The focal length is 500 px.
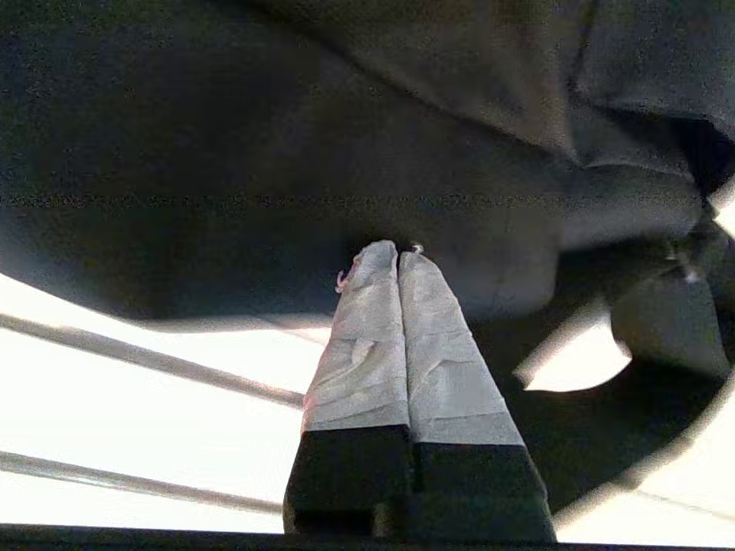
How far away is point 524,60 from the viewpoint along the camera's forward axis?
171mm

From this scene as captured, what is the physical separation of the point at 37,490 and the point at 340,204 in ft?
0.59

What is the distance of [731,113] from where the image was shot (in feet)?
0.60

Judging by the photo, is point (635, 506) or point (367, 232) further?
point (635, 506)

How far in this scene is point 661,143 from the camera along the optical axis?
197 millimetres

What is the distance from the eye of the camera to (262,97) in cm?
14.5

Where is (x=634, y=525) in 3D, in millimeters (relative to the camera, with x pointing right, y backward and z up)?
(160, -299, -150)

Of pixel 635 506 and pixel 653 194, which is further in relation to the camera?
pixel 635 506

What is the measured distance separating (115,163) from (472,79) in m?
0.12

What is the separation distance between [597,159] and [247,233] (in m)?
0.14

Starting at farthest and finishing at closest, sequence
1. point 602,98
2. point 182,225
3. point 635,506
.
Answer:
1. point 635,506
2. point 602,98
3. point 182,225

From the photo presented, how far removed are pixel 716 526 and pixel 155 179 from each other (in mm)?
405

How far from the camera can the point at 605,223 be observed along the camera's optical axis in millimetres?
202

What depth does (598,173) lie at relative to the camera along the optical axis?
0.20 m

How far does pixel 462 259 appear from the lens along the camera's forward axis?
0.606 ft

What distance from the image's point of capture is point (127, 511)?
0.714 ft

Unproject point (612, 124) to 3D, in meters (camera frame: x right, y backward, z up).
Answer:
(0.092, -0.189, 0.057)

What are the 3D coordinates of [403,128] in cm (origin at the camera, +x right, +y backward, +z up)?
(1.2, -16.8, 4.9)

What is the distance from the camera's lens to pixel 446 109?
0.559 ft

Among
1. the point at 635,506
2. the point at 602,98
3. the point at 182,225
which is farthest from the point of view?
the point at 635,506

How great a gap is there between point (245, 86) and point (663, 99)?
0.15m

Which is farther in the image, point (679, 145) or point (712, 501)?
point (712, 501)

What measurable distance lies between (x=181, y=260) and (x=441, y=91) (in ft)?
0.33
